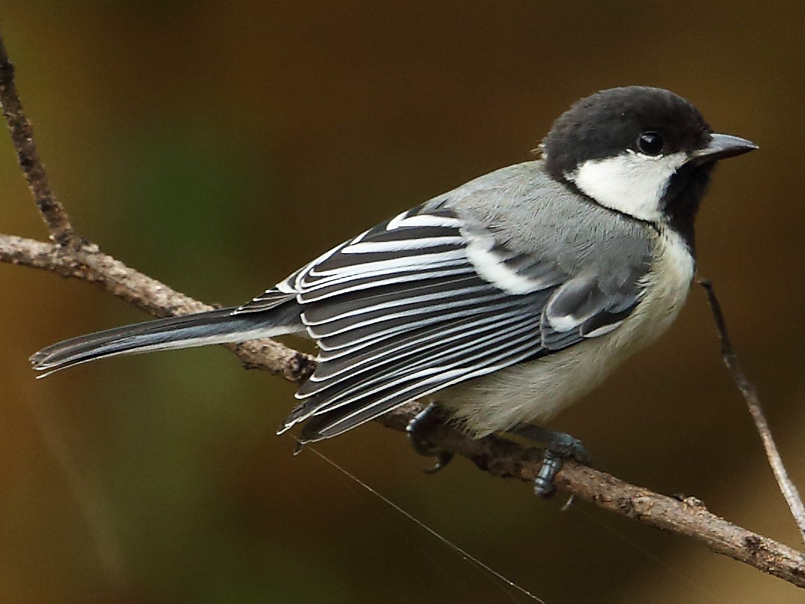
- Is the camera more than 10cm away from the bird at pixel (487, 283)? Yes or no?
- yes
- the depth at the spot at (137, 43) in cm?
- In camera coordinates, the spot at (137, 43) has a depth of 31.5cm.
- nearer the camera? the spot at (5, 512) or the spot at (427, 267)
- Measured from the camera, the closer of the spot at (5, 512) and the spot at (427, 267) is the spot at (427, 267).
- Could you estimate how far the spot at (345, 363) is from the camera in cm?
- The spot at (345, 363) appears at a camera distance of 21.5cm.
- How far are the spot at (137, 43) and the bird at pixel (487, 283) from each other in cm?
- The distance separating the spot at (137, 43) and the bird at pixel (487, 283) is roughly 12.8cm.
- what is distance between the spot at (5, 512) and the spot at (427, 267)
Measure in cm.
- Straight-line distance, the spot at (5, 512) to the spot at (427, 267): 12.4cm.
